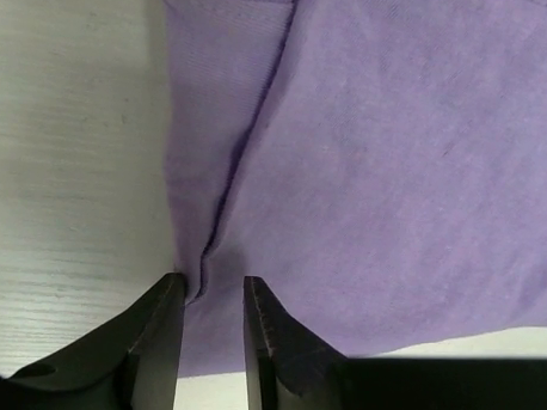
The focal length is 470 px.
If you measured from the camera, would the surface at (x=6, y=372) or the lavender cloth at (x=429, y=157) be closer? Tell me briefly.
the lavender cloth at (x=429, y=157)
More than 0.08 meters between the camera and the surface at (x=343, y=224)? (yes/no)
Yes.
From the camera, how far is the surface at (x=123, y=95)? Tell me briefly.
It's roughly 0.111 meters from the lens.
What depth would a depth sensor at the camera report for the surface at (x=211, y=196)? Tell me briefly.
I'd estimate 0.131 meters.
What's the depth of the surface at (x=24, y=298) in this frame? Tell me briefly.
It's 0.149 meters away.
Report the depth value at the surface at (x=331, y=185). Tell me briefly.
Close to 0.140 meters.
